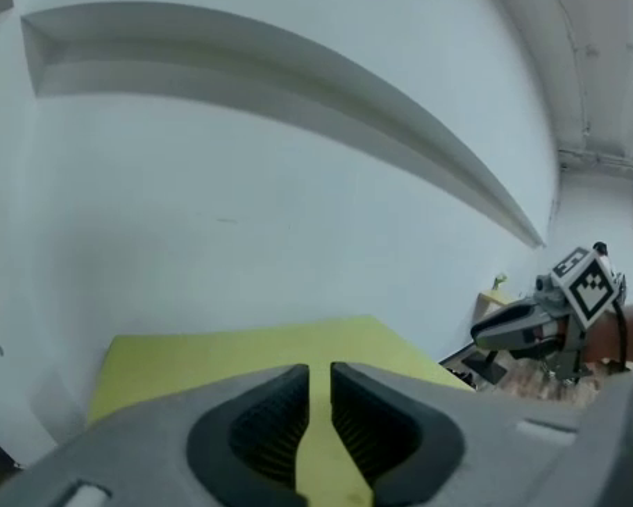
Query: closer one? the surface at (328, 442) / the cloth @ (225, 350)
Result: The surface at (328, 442)
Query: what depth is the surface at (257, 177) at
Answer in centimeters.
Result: ~53.1 centimeters
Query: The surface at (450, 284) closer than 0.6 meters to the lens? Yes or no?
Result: No
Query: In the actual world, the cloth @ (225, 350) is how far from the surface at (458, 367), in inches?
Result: ~93.4 inches
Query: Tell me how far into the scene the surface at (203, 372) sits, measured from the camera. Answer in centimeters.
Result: ~36.4 centimeters
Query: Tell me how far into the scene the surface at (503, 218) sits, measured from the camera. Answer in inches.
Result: ~55.0 inches
